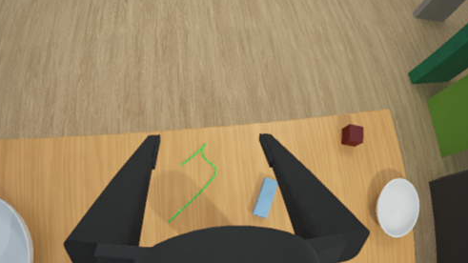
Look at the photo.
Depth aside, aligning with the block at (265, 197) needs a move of 10.6cm right and 22.4cm down.
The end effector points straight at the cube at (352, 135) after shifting 28.0cm right and 14.5cm down.
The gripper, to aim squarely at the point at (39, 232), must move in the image down.
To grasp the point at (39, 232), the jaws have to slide left.
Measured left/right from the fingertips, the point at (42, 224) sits 28.6cm left.
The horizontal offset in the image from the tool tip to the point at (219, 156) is 3.3cm right.
